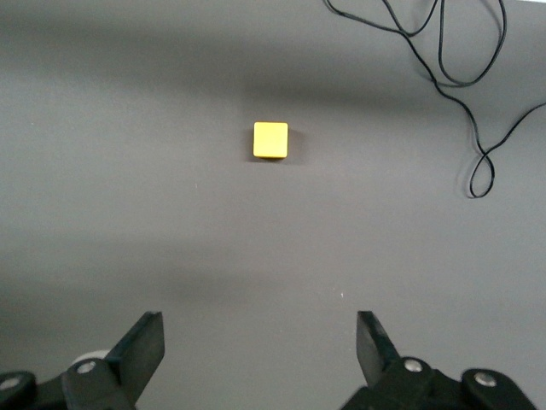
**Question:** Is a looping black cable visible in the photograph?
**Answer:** Yes, a looping black cable is visible.

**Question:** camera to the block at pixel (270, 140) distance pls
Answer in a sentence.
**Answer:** The distance from the camera to the block at pixel (270, 140) comes out to 49.7 cm.

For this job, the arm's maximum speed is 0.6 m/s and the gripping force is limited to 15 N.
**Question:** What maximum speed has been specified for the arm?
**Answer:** 0.6 m/s

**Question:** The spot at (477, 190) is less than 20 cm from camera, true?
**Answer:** nope

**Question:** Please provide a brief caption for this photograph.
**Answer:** Yellow cube before a black robotic gripper

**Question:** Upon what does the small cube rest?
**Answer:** The small cube rests on a plain grey surface.

